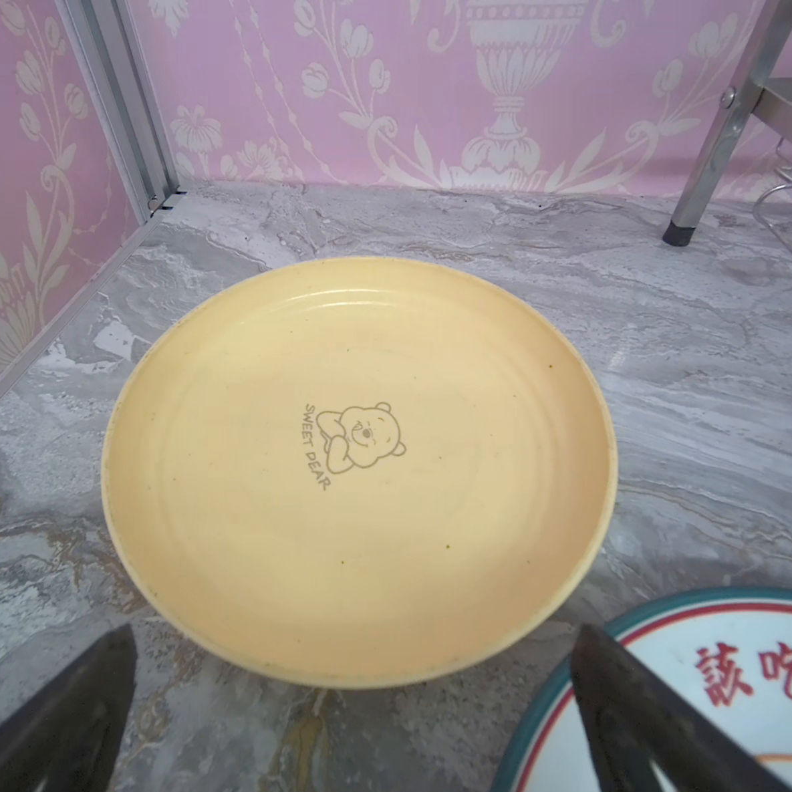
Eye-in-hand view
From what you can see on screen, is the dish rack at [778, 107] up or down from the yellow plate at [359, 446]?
up
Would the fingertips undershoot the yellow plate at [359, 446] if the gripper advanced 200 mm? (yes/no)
No.
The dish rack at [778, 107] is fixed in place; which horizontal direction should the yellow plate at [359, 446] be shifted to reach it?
right
